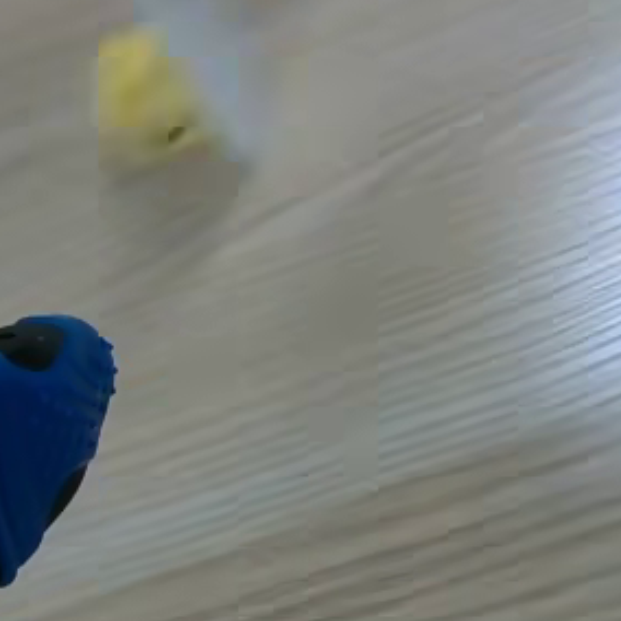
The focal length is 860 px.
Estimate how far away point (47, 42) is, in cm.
29.5
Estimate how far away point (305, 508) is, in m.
0.21
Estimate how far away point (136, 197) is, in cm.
25.7
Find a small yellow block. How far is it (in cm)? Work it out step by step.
Location: (151, 116)
Endpoints: (123, 32), (163, 160)
Span in pixels = sqrt((163 - 123)^2 + (160 - 32)^2) = 134 px
Actual span ≈ 4.1 cm
Distance from the camera = focal length * actual span / span in pixels = 860 * 4.1 / 134 = 26.3 cm
